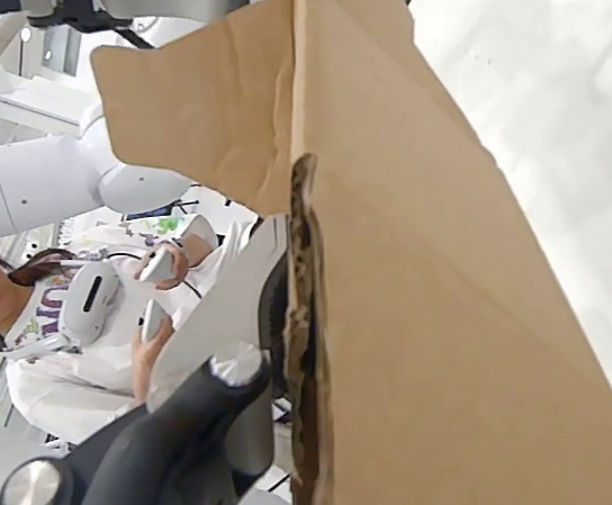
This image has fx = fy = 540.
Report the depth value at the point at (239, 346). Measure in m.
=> It's 0.087 m away.
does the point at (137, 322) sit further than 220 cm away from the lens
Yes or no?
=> no
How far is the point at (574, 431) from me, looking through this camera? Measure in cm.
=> The camera is 8.5 cm from the point at (574, 431).
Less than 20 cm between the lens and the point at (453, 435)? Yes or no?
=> yes
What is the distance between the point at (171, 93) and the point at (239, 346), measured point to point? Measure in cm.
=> About 8.3 cm.
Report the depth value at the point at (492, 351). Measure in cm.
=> It's roughly 8.5 cm from the lens.
